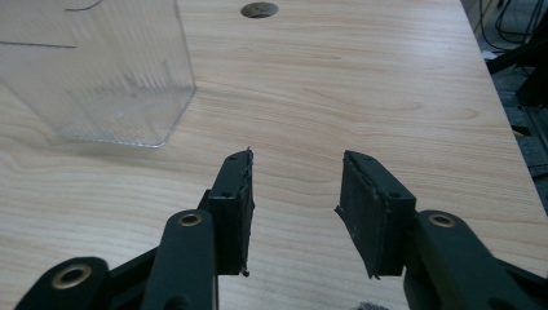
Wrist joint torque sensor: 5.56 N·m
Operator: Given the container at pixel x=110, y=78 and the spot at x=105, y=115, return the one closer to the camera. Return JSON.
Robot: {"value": "container at pixel x=110, y=78"}
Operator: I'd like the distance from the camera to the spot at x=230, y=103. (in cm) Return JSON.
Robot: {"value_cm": 24.5}
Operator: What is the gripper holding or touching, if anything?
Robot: The gripper isn't holding or touching anything.
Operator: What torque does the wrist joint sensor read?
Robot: 5.56 N·m
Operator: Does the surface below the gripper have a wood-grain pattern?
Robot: Yes, it has a light wood-grain pattern.
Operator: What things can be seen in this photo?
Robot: A clear plastic container, a table with a round hole cover, black gripper fingers, and some dark cables in the background.
